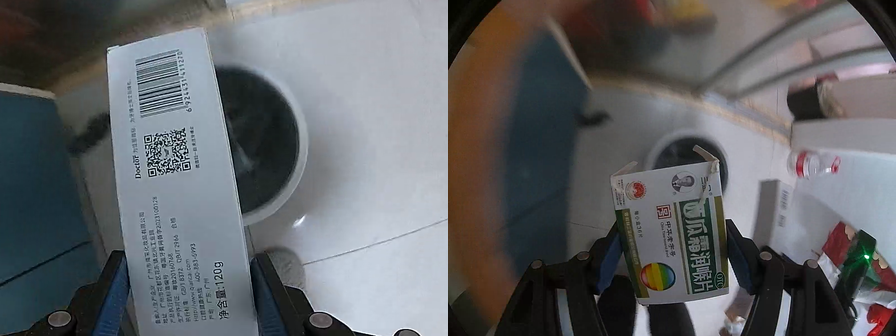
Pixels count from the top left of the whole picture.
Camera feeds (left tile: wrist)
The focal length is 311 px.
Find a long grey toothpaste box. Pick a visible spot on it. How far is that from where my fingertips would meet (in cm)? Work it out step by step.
Where the fingertips would meet: pixel (190, 266), depth ≈ 12.9 cm
Long grey toothpaste box: pixel (187, 241), depth ≈ 11.2 cm
Ahead = object depth - fingertip depth = 11.2 - 12.9 = -1.7 cm
Right of the fingertips ≈ -0.1 cm
Down from the fingertips ≈ -1.4 cm
Total distance = sqrt(ahead^2 + right^2 + down^2) = sqrt((-1.7)^2 + (-0.1)^2 + (-1.4)^2) = 2.2 cm
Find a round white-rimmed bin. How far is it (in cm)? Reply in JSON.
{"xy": [272, 151], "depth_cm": 55.5}
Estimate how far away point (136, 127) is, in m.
0.12
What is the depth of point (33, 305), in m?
0.47
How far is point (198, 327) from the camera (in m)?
0.10
